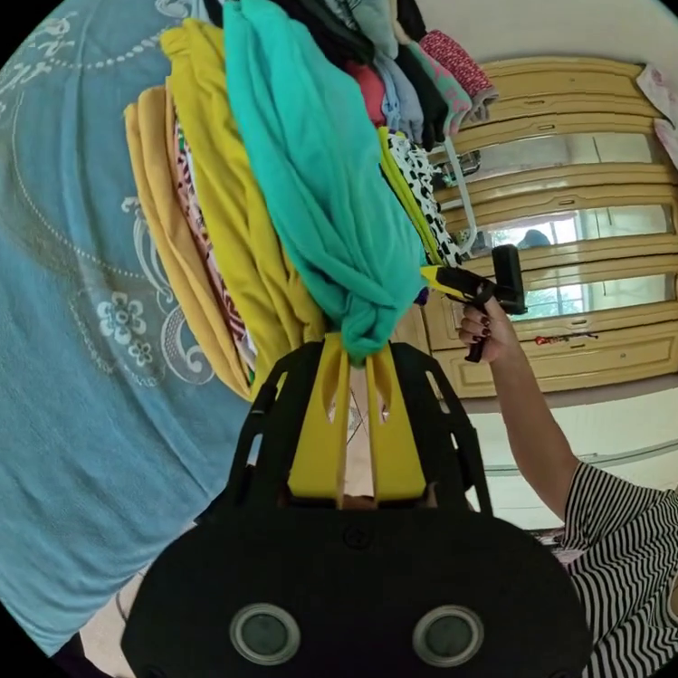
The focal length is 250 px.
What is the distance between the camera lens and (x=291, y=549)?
0.044 meters

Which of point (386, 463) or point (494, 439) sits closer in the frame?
point (386, 463)

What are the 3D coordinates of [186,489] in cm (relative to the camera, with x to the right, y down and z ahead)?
(-13.9, 13.2, 18.0)

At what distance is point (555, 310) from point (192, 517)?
5.999 ft

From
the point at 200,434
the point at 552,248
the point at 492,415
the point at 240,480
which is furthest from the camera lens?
the point at 492,415

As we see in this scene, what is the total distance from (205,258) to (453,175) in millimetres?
1331

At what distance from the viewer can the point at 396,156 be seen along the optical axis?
0.454m

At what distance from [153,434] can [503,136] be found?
1.710m

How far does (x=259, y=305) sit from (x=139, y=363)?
0.117 metres

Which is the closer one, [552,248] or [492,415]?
[552,248]

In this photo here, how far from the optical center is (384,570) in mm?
39

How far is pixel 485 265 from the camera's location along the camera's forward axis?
50.67 inches

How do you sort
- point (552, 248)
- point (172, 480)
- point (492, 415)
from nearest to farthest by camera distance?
point (172, 480), point (552, 248), point (492, 415)

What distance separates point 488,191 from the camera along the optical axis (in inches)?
43.84

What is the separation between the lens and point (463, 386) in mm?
1715

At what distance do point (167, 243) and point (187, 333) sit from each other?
0.087 m

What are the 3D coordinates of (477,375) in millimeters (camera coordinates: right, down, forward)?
(984, 257, 1628)

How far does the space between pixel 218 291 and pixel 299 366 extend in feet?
0.533

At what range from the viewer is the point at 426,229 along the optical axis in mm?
488

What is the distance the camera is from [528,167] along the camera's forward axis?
965mm

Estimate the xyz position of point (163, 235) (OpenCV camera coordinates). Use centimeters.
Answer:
(-16.3, -9.4, 19.2)

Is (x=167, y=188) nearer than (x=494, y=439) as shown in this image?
Yes

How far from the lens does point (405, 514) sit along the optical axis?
4.9cm
